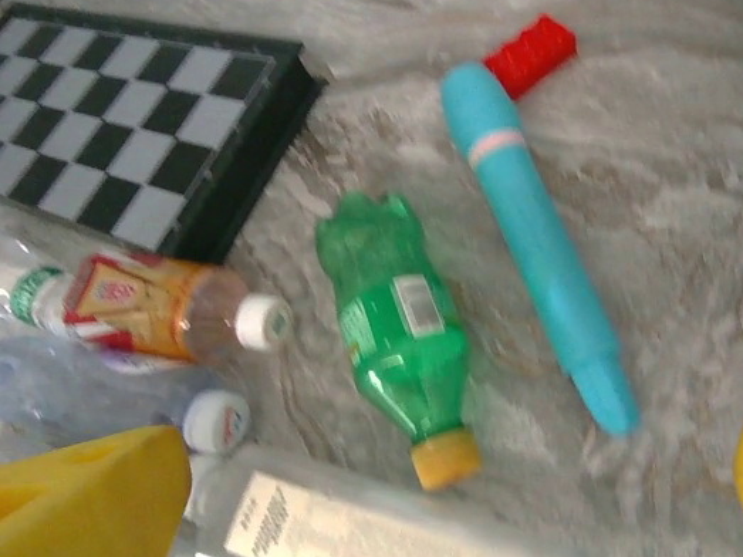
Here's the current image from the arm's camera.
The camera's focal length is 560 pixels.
> Decide: the green bottle at pixel column 402, row 333 or the white label at pixel column 415, row 293, larger in actual size.
The green bottle.
> Width of the green bottle at pixel column 402, row 333 please. Round it.
Around 6 centimeters.
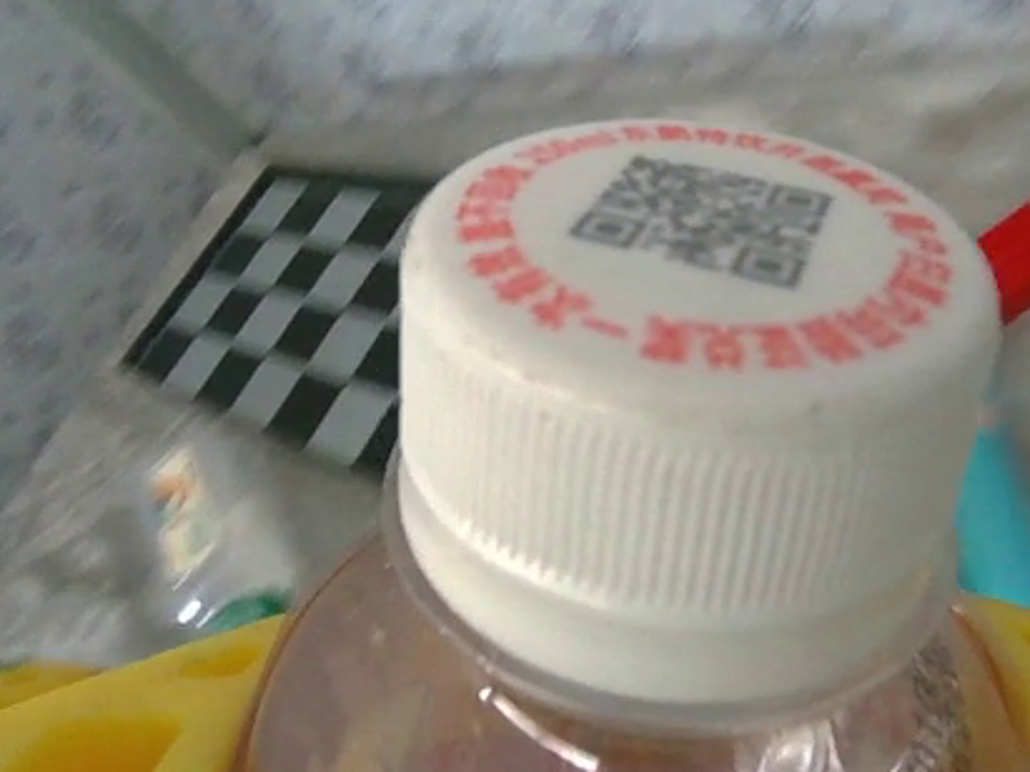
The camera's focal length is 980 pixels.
> Width of the white cap at pixel column 697, row 349 please. Round it.
Around 4 centimeters.
